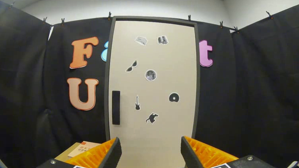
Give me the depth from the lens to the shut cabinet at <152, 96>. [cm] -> The shut cabinet at <152, 96> lies at roughly 38.2 cm from the camera.
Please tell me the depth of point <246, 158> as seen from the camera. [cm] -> Point <246, 158> sits 6.6 cm from the camera.
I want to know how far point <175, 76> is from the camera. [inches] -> The estimated depth of point <175, 76> from the camera is 15.4 in.
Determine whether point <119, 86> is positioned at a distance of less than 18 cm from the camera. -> no
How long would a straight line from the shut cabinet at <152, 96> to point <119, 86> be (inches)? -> The shut cabinet at <152, 96> and point <119, 86> sit about 4.0 in from each other.
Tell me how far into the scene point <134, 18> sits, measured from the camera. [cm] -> Point <134, 18> has a depth from the camera of 37.2 cm.
